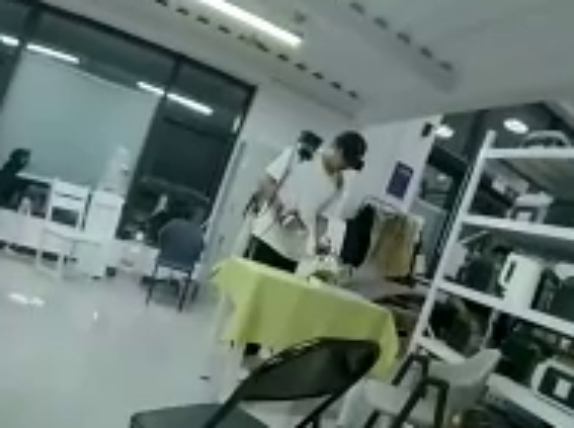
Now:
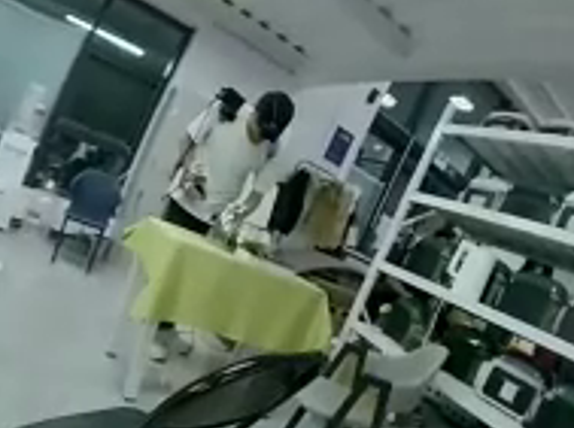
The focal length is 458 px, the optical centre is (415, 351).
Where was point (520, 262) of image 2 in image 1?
[571, 270]
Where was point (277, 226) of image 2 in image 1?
[348, 259]
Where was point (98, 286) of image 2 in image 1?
[190, 322]
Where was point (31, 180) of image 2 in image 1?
[122, 233]
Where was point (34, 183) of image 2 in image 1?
[125, 235]
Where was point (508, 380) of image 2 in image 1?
[561, 378]
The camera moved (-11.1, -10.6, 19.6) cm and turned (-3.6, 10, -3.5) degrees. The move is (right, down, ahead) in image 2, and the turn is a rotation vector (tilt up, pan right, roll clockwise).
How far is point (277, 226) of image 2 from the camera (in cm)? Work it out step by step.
In image 1: (348, 259)
Lens distortion: too large to triangulate
Depth ≈ 515.1 cm
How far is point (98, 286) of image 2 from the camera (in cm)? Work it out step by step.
In image 1: (190, 322)
Lens distortion: too large to triangulate
Depth ≈ 315.8 cm
